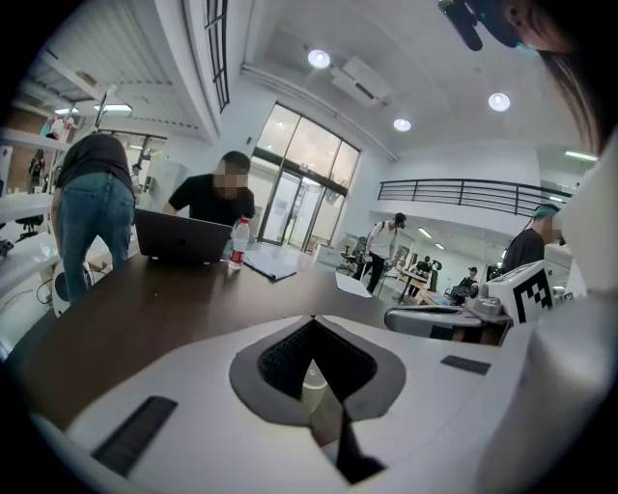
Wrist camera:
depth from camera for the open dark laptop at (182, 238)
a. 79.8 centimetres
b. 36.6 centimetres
b. 36.6 centimetres
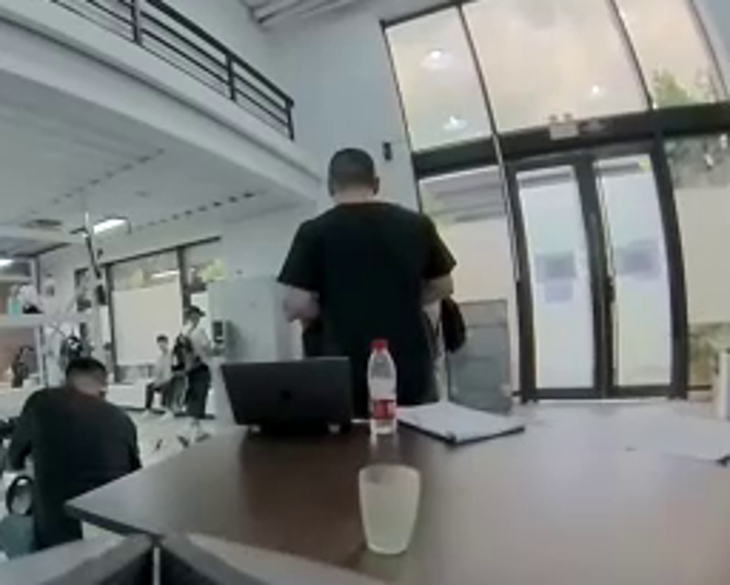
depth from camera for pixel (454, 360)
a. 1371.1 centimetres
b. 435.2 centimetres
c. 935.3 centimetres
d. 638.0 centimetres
b. 435.2 centimetres
